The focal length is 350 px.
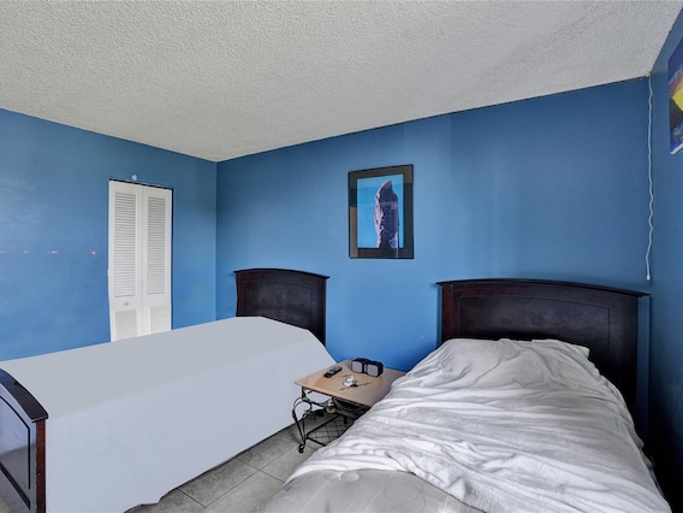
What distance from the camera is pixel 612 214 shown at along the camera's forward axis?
2033mm

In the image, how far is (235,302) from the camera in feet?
12.6

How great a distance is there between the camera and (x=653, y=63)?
1842 millimetres

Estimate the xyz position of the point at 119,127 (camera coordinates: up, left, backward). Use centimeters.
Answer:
(106, 182, -282)

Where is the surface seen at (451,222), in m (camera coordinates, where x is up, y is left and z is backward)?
(0.25, -0.80, -2.54)

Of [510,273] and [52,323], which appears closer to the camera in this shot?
[510,273]

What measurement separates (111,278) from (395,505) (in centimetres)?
305

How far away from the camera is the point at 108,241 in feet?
10.0

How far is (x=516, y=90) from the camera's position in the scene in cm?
217

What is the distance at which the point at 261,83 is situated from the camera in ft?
6.88

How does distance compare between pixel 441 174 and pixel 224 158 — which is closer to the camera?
pixel 441 174

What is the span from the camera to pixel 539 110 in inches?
88.4

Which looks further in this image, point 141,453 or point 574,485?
point 141,453

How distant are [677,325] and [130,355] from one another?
307cm

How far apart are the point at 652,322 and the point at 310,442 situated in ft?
7.48

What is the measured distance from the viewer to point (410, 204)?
2682 mm

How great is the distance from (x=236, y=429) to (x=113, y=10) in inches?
90.7

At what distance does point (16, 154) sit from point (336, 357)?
293 centimetres

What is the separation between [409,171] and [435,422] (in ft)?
5.93

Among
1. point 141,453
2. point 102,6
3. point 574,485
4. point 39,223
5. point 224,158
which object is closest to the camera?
point 574,485

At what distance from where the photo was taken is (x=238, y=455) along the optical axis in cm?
244

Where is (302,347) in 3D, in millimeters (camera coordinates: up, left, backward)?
(-736, 318, -2803)

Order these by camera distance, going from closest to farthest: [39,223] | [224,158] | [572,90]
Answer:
1. [572,90]
2. [39,223]
3. [224,158]
